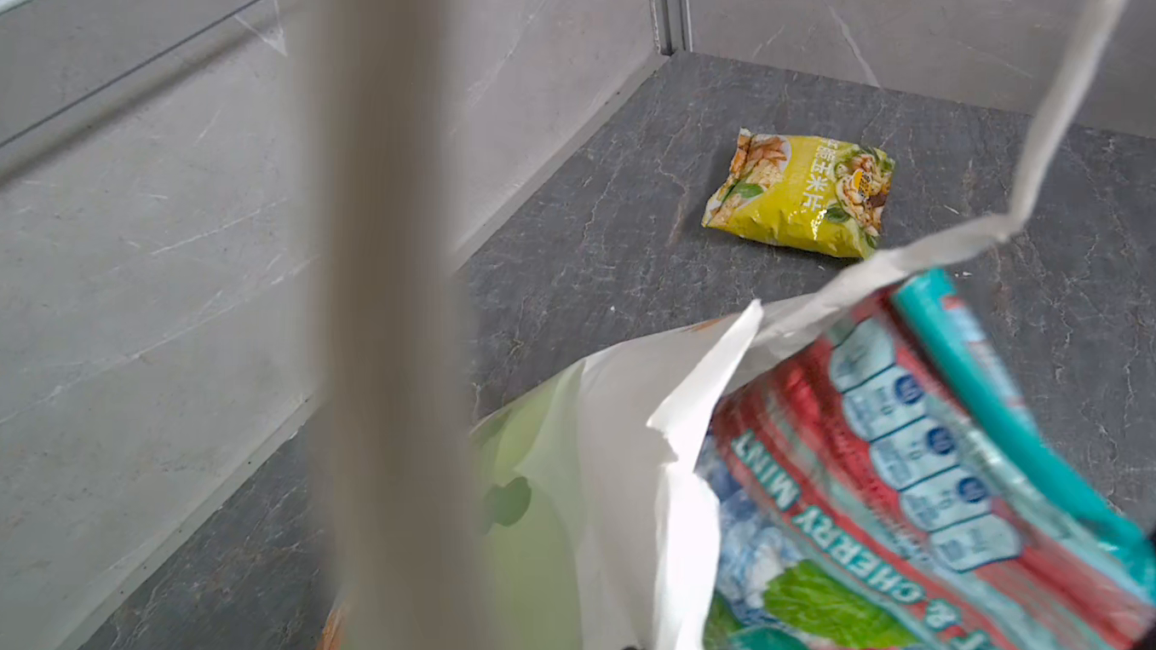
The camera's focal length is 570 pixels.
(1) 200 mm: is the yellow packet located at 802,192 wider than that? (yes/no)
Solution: No
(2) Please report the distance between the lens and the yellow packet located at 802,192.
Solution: 46.7 cm
